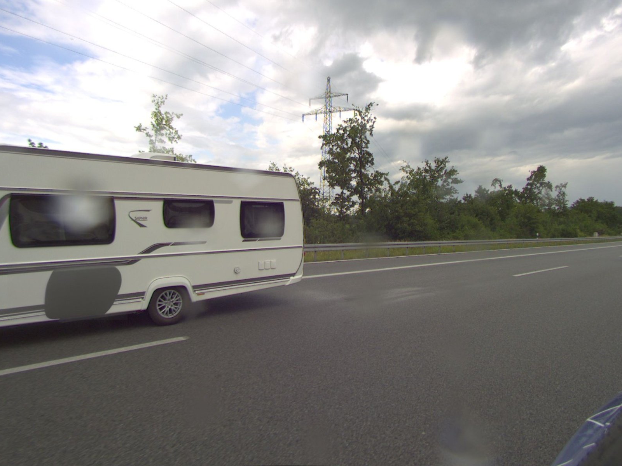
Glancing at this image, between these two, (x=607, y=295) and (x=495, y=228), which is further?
(x=495, y=228)

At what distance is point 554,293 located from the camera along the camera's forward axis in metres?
9.36

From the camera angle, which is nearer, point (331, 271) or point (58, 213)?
point (58, 213)

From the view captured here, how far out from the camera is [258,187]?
704cm

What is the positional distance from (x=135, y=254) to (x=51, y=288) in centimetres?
112

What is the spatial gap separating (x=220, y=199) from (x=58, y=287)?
2.70 m

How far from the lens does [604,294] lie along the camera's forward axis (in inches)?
366

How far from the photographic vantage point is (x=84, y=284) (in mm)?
5057

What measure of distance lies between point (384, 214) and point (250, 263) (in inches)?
1072

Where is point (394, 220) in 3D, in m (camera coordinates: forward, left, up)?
(32.30, -6.84, 1.01)

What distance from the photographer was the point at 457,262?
1758cm

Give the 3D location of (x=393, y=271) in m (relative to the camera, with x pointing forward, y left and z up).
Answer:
(13.58, -2.85, -1.29)

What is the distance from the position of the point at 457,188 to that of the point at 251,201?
136 feet

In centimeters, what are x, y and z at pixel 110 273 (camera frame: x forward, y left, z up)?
(529, 283, -56)

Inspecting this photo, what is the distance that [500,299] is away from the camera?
8393 millimetres

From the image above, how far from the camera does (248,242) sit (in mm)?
6913

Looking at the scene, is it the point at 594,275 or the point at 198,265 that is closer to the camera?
the point at 198,265

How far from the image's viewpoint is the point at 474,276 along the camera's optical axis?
1254 centimetres

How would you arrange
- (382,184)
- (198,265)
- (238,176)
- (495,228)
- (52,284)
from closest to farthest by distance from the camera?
(52,284)
(198,265)
(238,176)
(382,184)
(495,228)

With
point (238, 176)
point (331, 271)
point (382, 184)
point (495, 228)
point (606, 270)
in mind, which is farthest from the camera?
point (495, 228)

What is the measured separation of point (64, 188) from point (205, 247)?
219cm

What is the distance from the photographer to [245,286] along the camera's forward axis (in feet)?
22.5

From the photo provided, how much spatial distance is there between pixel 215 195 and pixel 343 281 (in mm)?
5587
